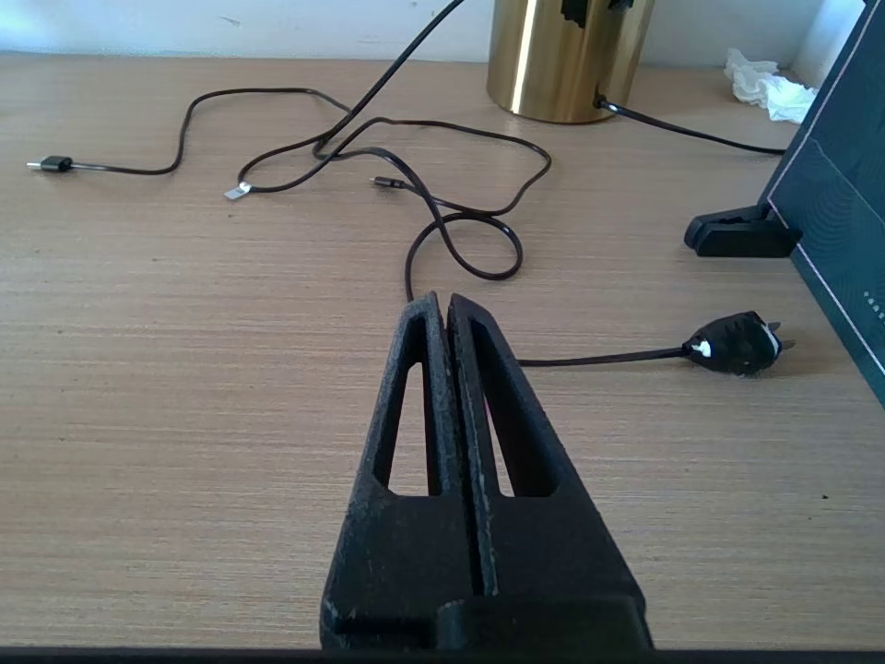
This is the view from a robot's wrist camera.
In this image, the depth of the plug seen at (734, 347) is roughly 0.308 meters.
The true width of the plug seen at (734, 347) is 0.044 meters.
